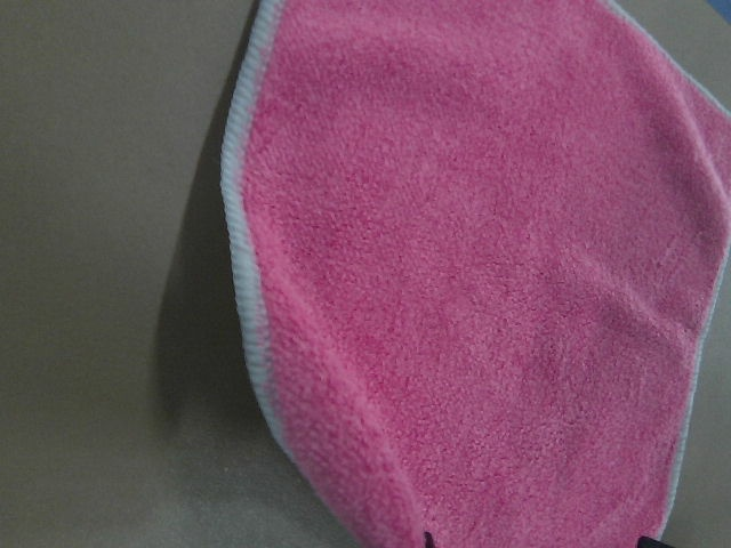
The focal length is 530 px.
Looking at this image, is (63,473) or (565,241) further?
(565,241)

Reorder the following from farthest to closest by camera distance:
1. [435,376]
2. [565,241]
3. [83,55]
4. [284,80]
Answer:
1. [565,241]
2. [435,376]
3. [284,80]
4. [83,55]

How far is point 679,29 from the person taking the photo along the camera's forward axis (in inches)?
9.20

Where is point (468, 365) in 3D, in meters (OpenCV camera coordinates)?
(0.037, 0.032, 0.189)

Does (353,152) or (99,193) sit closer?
(99,193)

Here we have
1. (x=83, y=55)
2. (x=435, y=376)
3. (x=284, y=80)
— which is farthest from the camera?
(x=435, y=376)

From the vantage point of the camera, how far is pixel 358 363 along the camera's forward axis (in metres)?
0.167

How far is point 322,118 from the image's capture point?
157 mm

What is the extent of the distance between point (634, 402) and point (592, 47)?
15.1cm

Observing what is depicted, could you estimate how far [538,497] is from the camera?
211 mm

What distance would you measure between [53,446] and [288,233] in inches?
3.23

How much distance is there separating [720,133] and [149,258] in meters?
0.258

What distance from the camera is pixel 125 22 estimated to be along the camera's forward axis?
13.3cm

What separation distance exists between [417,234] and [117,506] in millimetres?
117

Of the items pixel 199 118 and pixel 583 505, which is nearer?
pixel 199 118

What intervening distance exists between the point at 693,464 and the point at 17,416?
293mm

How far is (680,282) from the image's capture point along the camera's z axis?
0.243 meters

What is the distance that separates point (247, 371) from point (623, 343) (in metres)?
0.162

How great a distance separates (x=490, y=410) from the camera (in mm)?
195

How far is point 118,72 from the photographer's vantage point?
13.3 centimetres

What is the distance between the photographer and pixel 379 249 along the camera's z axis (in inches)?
6.67

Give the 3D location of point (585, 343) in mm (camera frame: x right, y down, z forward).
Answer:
(90, 27, 216)

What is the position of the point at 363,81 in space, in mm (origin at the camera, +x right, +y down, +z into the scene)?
(0, -59, 161)
